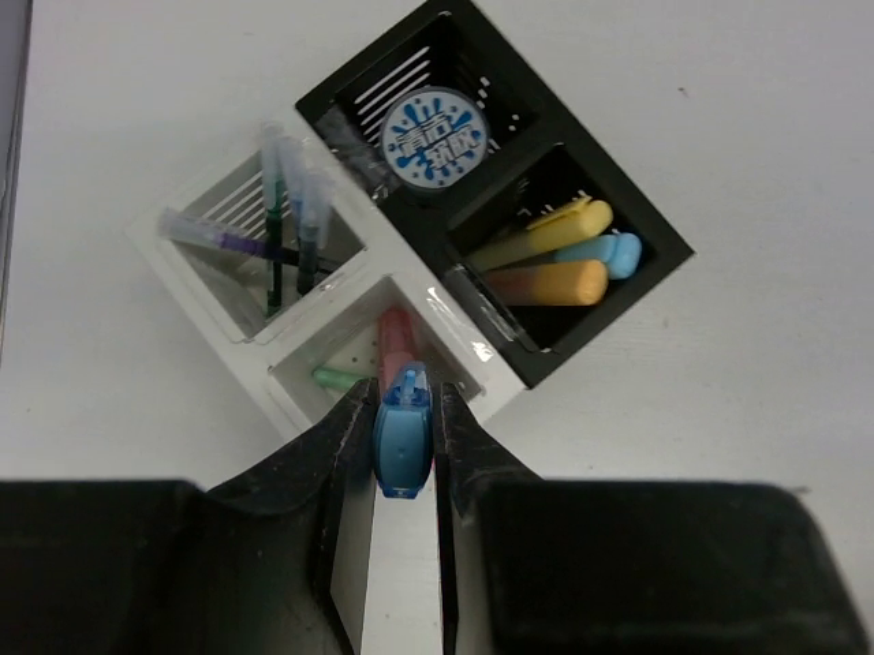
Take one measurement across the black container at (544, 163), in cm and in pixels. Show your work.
Real size ~ 18.8 cm
Edges: (377, 39), (612, 322)
Apparent size = sqrt((612 - 377)**2 + (322 - 39)**2) = 368 px
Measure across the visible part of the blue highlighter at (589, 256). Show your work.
Real size ~ 4.5 cm
Edges: (552, 256), (639, 256)
Apparent size = 639 - 552 = 87 px
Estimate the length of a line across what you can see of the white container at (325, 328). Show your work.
Real size ~ 10.5 cm
Edges: (239, 379), (406, 243)
Apparent size = sqrt((406 - 239)**2 + (379 - 243)**2) = 215 px
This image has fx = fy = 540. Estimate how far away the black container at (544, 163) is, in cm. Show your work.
Distance from the camera = focal length * real size / apparent size = 540 * 18.8 / 368 = 27.6 cm
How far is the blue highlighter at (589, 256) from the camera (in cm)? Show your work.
Distance from the camera = focal length * real size / apparent size = 540 * 4.5 / 87 = 27.9 cm
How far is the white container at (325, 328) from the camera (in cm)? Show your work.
Distance from the camera = focal length * real size / apparent size = 540 * 10.5 / 215 = 26.4 cm
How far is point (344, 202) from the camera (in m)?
0.27
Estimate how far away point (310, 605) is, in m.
0.06
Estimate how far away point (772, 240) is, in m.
0.40
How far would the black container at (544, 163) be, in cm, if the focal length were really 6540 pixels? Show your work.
Distance from the camera = focal length * real size / apparent size = 6540 * 18.8 / 368 = 334.1 cm
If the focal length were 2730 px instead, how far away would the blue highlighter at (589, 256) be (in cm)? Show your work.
Distance from the camera = focal length * real size / apparent size = 2730 * 4.5 / 87 = 141.2 cm
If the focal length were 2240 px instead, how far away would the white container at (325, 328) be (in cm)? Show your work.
Distance from the camera = focal length * real size / apparent size = 2240 * 10.5 / 215 = 109.4 cm
